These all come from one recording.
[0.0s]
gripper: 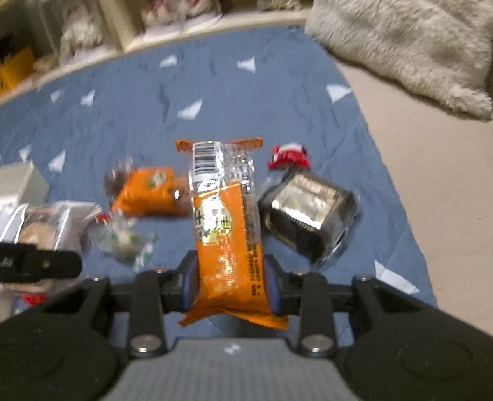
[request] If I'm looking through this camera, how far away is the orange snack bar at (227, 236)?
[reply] 138 mm
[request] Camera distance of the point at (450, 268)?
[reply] 214 mm
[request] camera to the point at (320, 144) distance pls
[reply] 309 mm
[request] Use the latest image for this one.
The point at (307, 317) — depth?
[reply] 71 mm
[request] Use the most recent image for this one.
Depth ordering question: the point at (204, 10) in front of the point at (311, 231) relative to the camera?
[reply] No
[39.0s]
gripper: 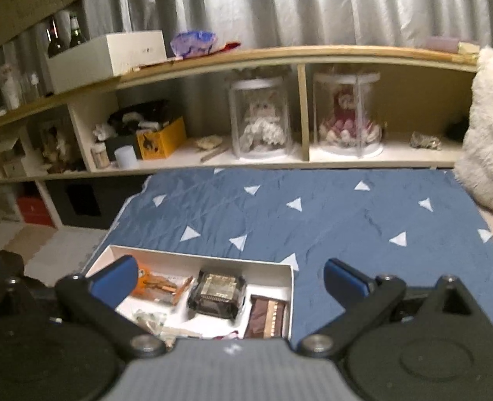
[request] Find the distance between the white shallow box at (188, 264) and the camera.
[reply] 451 mm
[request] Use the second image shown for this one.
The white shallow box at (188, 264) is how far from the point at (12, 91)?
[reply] 1057 mm
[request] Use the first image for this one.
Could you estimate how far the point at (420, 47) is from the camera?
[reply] 312 mm
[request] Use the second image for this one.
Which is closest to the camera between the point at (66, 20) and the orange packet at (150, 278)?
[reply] The orange packet at (150, 278)
